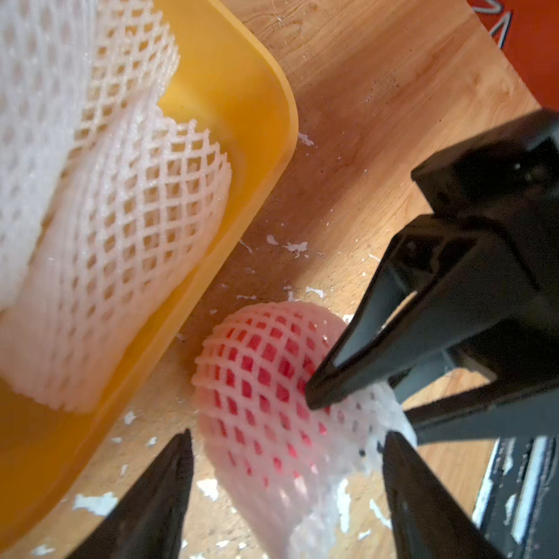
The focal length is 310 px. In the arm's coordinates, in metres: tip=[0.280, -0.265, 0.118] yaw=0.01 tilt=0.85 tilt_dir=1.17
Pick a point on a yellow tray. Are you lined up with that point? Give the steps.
Yellow tray: pixel (250, 96)
Spot straight below the gripper: (267, 436)
Error right in the picture ≈ 0.000 m
Error up in the picture ≈ 0.170 m
Picture right, in the arm's axes = (cos(yaw), sin(yaw)) = (cos(0.01), sin(0.01)) = (1.000, 0.010)
Picture up, in the arm's axes = (-sin(yaw), cos(yaw)) = (-0.010, 1.000)
Move = error right × picture right + error up × picture up = 0.000 × (1.000, 0.010) + 0.170 × (-0.010, 1.000) = (-0.002, 0.170) m
Goal = tip + move = (0.280, -0.265) + (-0.002, 0.170) = (0.278, -0.095) m
Length of the move = √((-0.002)² + 0.170²) = 0.170 m
Lined up (within 0.02 m)? 0.170 ≥ 0.02, so no
